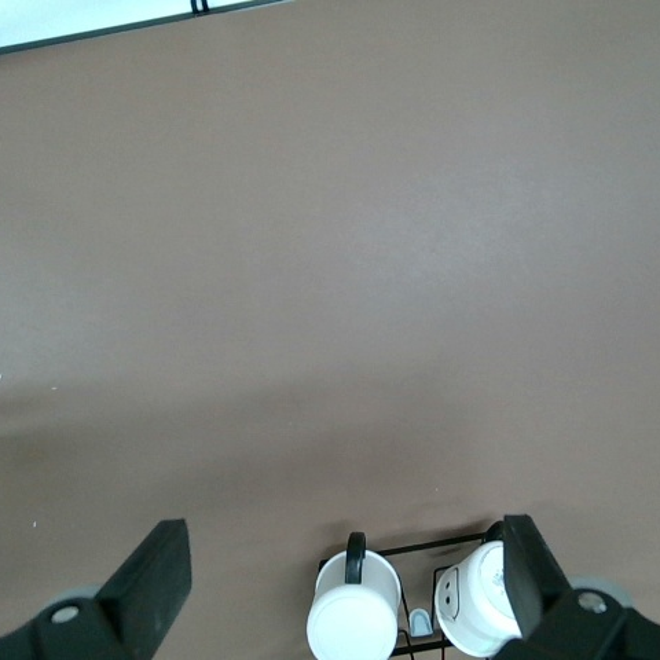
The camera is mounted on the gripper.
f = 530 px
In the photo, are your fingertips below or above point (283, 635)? above
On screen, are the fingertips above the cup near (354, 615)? yes
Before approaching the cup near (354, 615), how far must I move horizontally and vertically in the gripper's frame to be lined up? left by 1.5 centimetres, down by 26.6 centimetres
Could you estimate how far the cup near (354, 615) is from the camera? 53.2 centimetres
